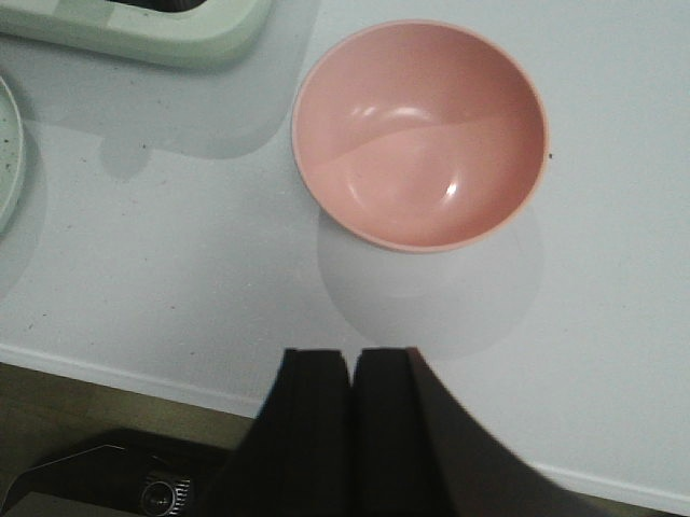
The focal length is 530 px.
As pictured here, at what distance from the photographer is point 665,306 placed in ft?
0.997

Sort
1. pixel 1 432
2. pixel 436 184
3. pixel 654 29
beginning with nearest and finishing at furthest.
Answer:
pixel 436 184 < pixel 654 29 < pixel 1 432

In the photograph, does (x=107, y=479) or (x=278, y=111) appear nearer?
(x=278, y=111)

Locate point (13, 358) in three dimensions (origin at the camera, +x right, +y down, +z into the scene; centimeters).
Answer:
(-18.7, 6.2, 29.7)

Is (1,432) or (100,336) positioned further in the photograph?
(1,432)

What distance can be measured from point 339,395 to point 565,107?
0.310 metres

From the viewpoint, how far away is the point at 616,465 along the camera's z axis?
27.9cm

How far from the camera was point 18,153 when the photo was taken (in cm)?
31.4

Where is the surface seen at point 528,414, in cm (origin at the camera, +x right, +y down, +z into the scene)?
(9.7, 9.0, 28.7)

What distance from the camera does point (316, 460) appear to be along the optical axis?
75 mm

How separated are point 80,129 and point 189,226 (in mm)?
99

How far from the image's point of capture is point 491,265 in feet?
1.018

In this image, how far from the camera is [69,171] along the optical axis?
330mm

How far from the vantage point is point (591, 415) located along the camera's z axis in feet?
0.941

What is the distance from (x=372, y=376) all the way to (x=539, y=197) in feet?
0.837

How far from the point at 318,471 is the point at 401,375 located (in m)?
0.030

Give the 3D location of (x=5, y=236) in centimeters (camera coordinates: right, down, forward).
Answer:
(-20.5, -0.6, 31.7)

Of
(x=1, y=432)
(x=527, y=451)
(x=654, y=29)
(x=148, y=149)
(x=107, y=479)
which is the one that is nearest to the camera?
(x=527, y=451)

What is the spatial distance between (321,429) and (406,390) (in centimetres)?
1.9

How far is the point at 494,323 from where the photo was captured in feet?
0.987

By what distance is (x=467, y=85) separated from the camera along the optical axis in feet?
0.987

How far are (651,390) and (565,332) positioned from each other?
5.3 centimetres

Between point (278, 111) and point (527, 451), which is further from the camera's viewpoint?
point (278, 111)
